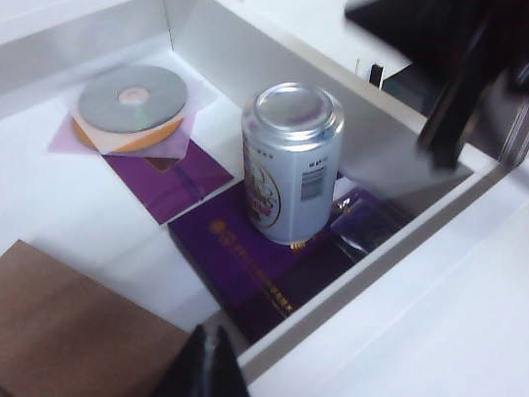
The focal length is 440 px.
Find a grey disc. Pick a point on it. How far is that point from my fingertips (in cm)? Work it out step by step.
Where the fingertips would meet: pixel (210, 341), depth ~ 9.5 cm
Grey disc: pixel (131, 99), depth ~ 49.8 cm
Forward = object depth - fingertip depth = 49.8 - 9.5 = 40.3 cm
Right of the fingertips ~ -12.8 cm
Down from the fingertips ~ -10.8 cm
Distance = sqrt(forward**2 + right**2 + down**2) = sqrt(40.3**2 + (-12.8)**2 + (-10.8)**2) = 43.6 cm
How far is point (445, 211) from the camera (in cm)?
25.2
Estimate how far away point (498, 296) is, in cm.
34.2
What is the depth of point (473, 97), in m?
0.205
